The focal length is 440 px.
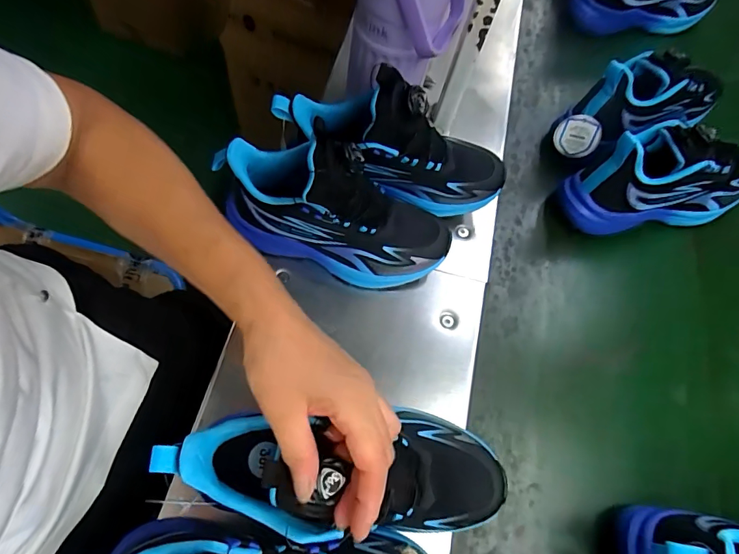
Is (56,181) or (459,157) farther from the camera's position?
(459,157)

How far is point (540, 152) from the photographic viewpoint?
0.60m

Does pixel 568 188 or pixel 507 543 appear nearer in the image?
pixel 507 543

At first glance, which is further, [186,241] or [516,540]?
[516,540]

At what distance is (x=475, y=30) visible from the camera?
0.42 m

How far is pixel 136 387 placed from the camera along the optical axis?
15.46 inches

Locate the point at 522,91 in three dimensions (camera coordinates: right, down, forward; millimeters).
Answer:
(211, -261, 641)

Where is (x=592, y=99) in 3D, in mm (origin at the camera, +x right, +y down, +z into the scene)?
(251, -203, 529)

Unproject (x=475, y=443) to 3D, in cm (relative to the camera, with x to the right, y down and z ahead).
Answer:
(8.2, 13.3, 35.8)

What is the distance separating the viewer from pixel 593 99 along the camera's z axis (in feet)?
1.73

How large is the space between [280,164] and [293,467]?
27.4 centimetres

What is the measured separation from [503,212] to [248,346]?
388mm

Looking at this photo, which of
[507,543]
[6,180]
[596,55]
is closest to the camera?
[6,180]

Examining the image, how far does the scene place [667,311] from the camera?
1.739ft

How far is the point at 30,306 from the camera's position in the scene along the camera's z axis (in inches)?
13.06

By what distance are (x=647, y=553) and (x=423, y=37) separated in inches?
18.36

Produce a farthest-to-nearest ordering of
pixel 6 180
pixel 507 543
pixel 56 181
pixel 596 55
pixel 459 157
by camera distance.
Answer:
pixel 596 55, pixel 459 157, pixel 507 543, pixel 56 181, pixel 6 180

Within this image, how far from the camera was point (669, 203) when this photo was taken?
1.698ft

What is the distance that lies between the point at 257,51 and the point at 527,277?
0.92 m

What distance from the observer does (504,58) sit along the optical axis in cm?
63.5

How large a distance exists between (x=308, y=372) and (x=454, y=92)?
14.86 inches

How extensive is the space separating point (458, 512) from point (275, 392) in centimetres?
17.9

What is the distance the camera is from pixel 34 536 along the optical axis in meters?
0.29
